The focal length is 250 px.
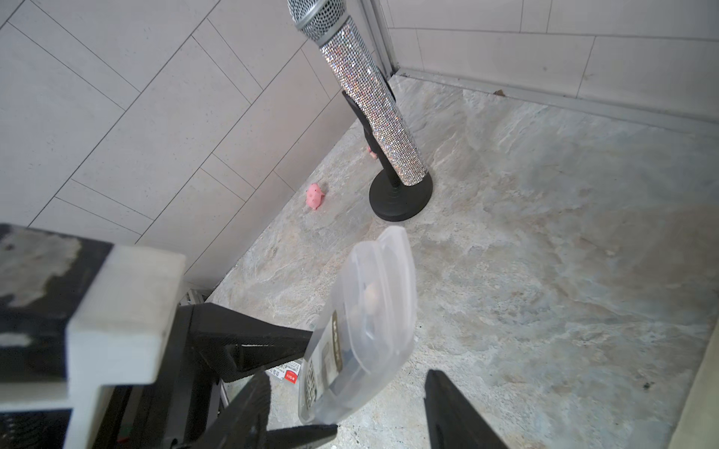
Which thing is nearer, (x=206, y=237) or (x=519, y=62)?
(x=519, y=62)

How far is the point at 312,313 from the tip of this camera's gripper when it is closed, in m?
0.370

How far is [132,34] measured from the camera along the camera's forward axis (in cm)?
38.9

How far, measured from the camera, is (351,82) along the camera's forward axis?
260 millimetres

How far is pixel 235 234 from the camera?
0.637 m

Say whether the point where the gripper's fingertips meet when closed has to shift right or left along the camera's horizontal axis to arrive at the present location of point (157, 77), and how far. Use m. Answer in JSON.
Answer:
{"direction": "left", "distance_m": 0.326}

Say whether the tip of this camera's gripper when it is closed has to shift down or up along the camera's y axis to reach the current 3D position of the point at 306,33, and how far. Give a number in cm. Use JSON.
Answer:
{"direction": "up", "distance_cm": 22.1}

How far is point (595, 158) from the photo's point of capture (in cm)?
34.1

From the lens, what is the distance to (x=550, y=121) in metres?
0.390

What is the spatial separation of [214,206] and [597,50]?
0.700 metres

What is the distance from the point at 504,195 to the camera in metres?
0.378

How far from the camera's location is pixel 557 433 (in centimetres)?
25.4

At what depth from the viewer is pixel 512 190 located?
37.6cm

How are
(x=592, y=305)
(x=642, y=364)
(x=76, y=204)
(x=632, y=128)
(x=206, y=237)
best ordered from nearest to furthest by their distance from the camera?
(x=642, y=364) → (x=592, y=305) → (x=632, y=128) → (x=76, y=204) → (x=206, y=237)

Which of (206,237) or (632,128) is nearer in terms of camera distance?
(632,128)

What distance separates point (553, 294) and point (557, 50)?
12.88 inches

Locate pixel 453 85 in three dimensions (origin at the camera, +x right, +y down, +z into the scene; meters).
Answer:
(0.214, -0.288, 0.514)

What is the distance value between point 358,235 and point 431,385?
1.275 feet

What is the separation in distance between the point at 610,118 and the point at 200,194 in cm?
72.1

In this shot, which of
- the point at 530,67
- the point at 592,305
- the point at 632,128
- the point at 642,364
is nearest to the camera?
the point at 642,364

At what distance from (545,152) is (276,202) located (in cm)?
55.9

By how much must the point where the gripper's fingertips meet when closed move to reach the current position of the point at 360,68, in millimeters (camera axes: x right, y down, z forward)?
(11, -209, 157)

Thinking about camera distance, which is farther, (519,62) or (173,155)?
(173,155)

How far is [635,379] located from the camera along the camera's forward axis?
9.62 inches

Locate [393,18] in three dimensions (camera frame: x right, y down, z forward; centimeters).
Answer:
(9.4, -43.2, 53.3)

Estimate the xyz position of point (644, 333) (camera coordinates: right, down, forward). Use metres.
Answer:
(0.299, 0.090, 0.254)

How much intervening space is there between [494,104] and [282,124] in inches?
17.08
